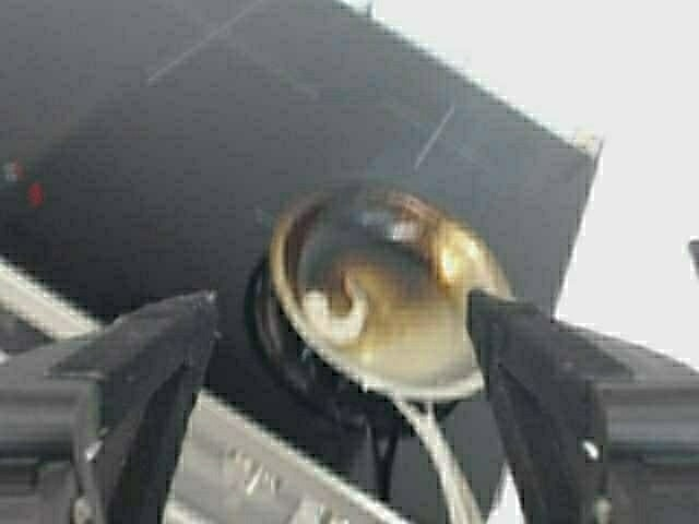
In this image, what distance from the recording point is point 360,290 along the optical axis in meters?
0.536

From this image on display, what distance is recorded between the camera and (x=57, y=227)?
1.514 feet

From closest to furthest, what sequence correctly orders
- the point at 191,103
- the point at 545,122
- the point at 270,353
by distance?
the point at 270,353, the point at 191,103, the point at 545,122

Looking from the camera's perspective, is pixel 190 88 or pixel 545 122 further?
pixel 545 122

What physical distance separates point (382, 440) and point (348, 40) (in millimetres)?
413

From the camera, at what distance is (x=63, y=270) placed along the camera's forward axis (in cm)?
44.5

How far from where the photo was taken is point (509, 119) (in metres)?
0.726

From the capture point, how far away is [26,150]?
48.7 cm

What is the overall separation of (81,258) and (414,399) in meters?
0.231

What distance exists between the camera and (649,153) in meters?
0.772

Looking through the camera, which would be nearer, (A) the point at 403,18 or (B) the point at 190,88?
(B) the point at 190,88

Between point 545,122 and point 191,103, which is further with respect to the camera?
point 545,122

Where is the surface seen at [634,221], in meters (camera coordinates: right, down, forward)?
(0.273, -0.060, 0.701)

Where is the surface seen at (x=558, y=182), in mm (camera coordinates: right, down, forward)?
(198, -96, 694)

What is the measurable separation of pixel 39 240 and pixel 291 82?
0.896 ft

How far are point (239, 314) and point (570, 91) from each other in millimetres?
468

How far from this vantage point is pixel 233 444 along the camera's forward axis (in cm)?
42.5

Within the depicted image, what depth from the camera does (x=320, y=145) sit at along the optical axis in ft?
1.961

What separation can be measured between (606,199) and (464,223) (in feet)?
0.610

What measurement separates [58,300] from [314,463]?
18.0cm

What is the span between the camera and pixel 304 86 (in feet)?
2.088

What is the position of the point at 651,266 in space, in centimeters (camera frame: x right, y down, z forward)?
(27.7, -1.5, 67.0)

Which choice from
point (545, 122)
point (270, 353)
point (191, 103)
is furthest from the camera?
point (545, 122)
